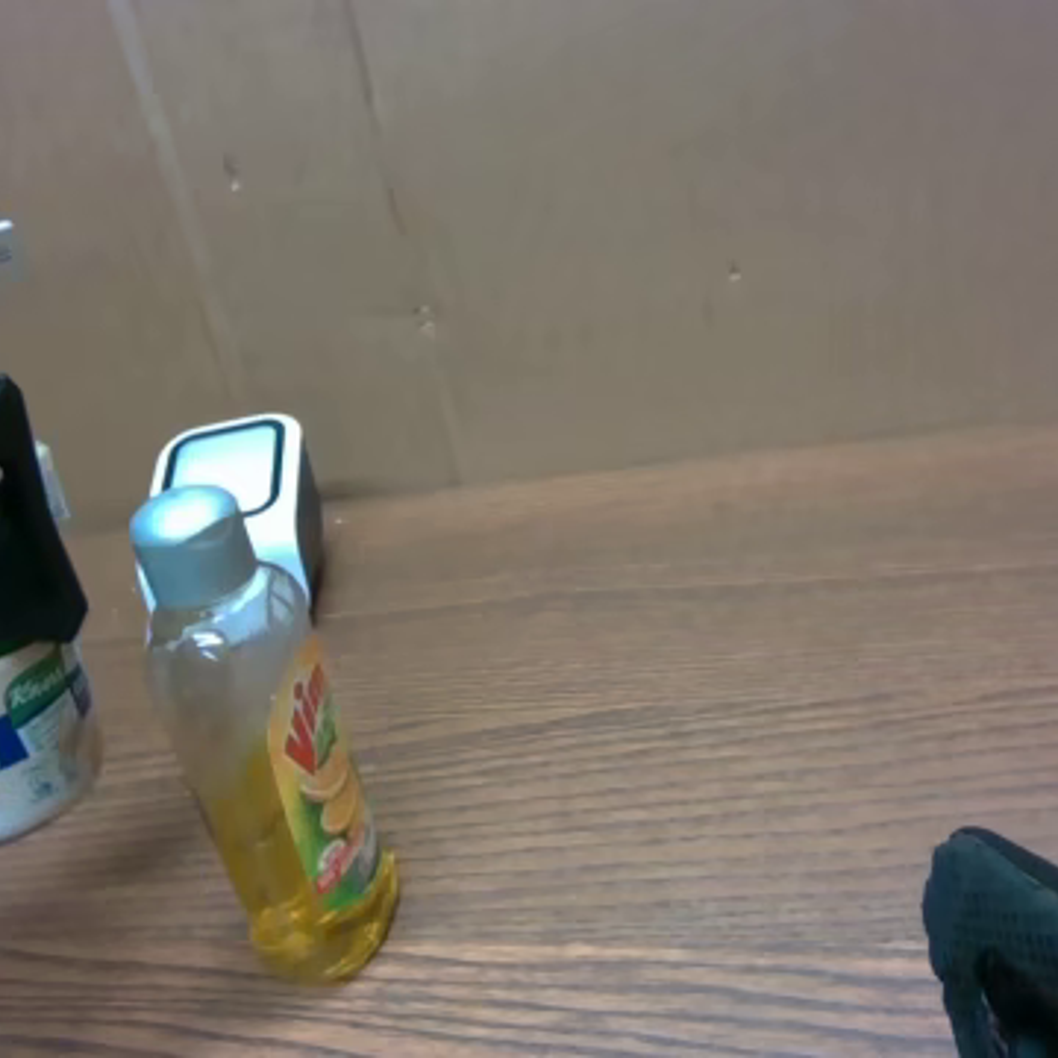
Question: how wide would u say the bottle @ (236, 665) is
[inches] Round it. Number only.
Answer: 2

